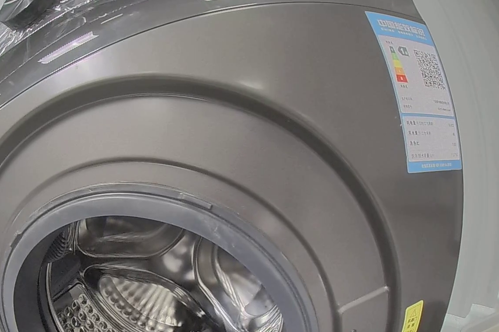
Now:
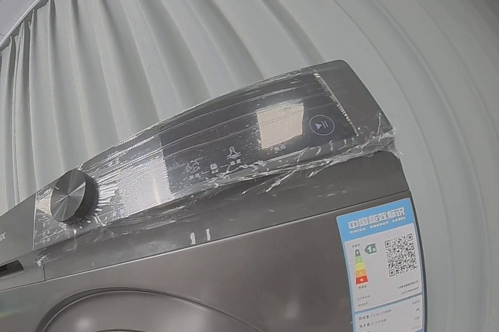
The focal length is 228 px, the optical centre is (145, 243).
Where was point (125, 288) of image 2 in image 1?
[97, 87]
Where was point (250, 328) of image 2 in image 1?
[284, 122]
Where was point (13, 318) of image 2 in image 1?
out of view
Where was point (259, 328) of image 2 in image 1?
[297, 119]
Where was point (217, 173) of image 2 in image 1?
out of view
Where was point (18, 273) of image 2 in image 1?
out of view
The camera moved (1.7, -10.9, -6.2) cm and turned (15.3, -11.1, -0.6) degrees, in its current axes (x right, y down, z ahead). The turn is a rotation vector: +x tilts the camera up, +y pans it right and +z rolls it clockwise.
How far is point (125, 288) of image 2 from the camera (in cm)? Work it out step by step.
Same point in image 1: (97, 87)
Lens distortion: too large to triangulate
Depth ≈ 22.0 cm
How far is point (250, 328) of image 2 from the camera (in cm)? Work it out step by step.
Same point in image 1: (284, 122)
Lens distortion: too large to triangulate
Depth ≈ 16.8 cm
